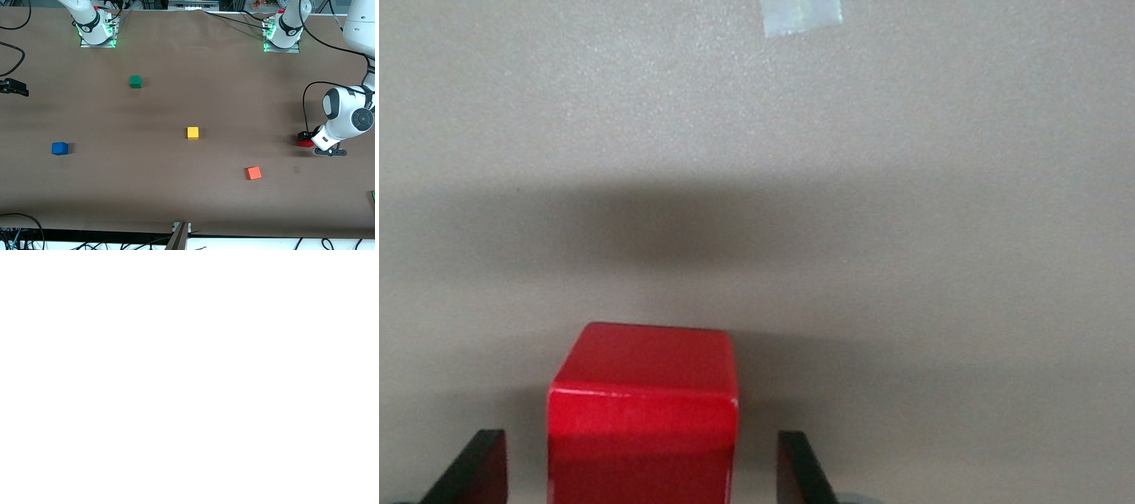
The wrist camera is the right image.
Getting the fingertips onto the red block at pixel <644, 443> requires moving 2mm right, 12mm up and 21mm back.
